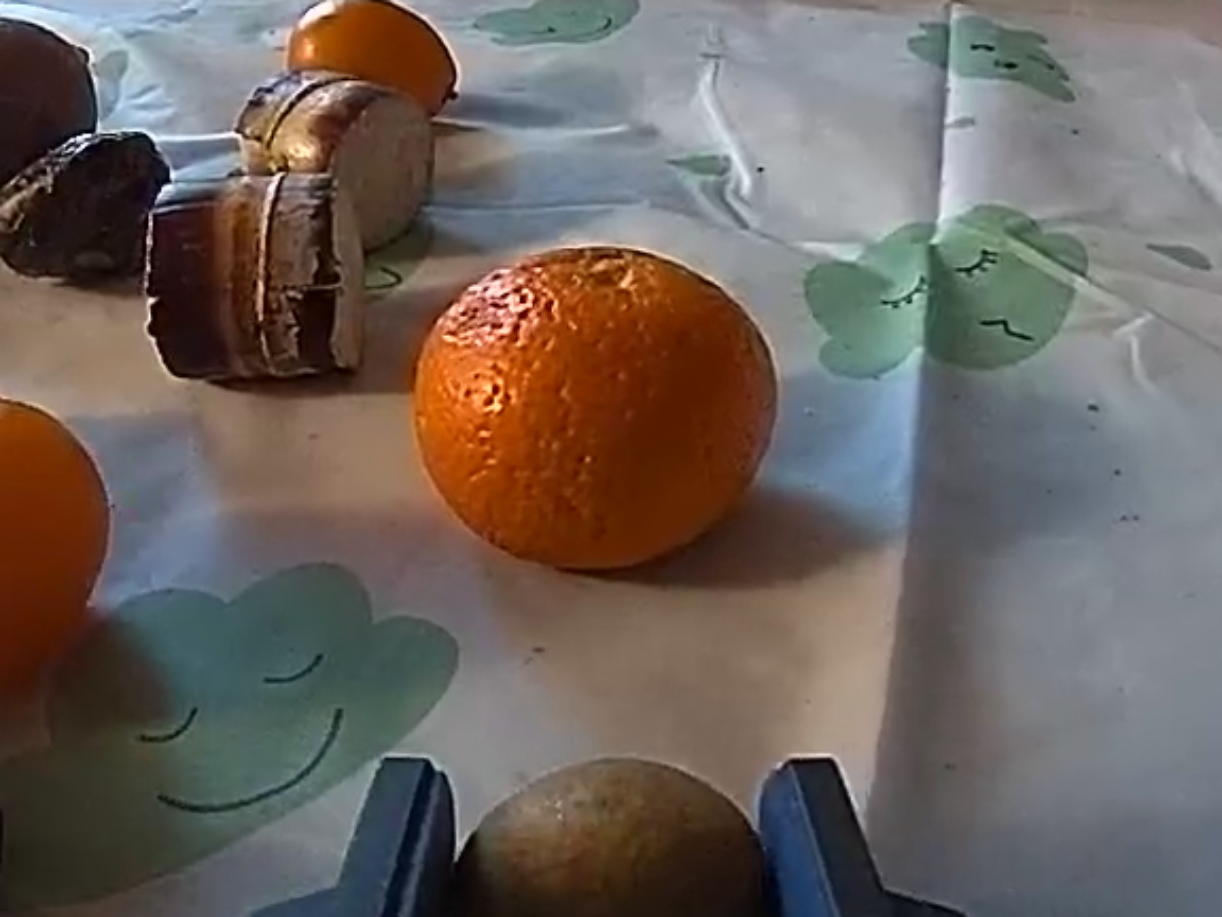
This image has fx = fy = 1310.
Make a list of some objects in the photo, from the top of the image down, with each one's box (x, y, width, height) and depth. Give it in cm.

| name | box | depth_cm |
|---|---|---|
| brown root vegetable | [235, 70, 200, 180] | 23.4 |
| brown sugarcane piece | [144, 174, 221, 206] | 19.1 |
| large orange mandarin | [414, 246, 362, 325] | 15.3 |

